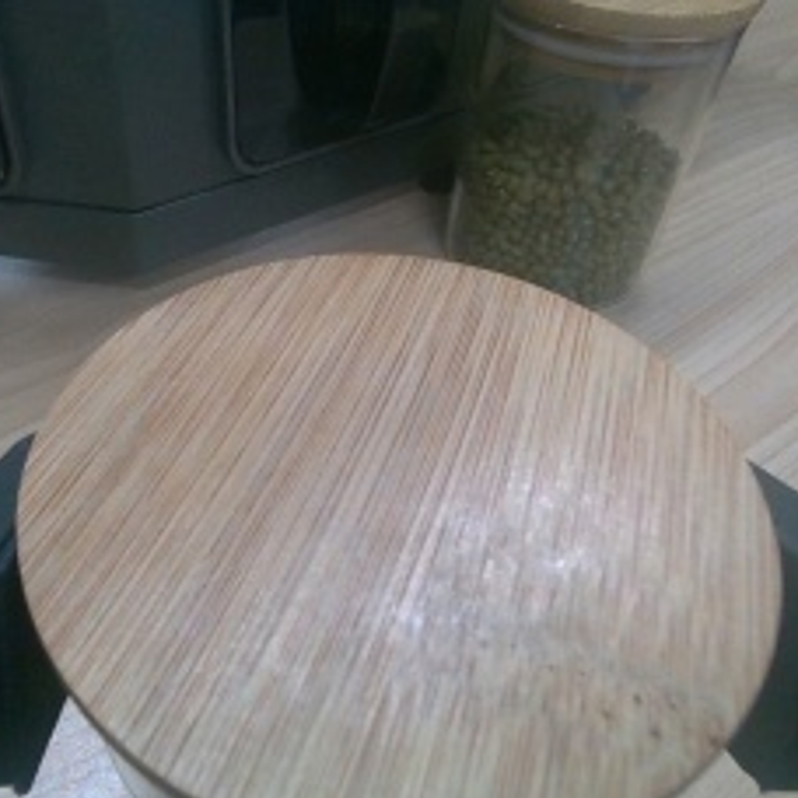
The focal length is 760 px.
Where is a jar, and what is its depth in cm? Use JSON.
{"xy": [603, 75], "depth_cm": 16.1}
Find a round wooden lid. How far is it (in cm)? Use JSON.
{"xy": [404, 572], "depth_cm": 6.1}
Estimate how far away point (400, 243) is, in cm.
23.1
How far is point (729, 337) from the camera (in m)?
0.200
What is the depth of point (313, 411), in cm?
7.2
